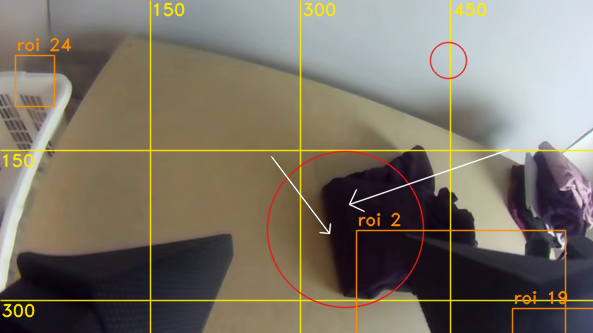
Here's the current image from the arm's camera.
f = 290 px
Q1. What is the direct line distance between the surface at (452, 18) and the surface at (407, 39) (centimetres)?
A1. About 12.0 centimeters.

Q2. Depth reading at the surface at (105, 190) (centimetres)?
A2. About 32.8 centimeters.

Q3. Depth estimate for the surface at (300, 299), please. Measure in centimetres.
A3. About 34.5 centimeters.

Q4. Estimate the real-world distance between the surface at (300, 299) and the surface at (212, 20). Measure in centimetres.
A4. About 57.6 centimeters.

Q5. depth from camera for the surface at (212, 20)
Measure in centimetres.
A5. About 56.4 centimeters.

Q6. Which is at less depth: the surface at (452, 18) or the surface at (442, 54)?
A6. The surface at (452, 18).

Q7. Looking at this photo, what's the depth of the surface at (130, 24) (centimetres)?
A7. About 55.2 centimeters.

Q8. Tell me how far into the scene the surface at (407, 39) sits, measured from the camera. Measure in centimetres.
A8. About 57.7 centimeters.

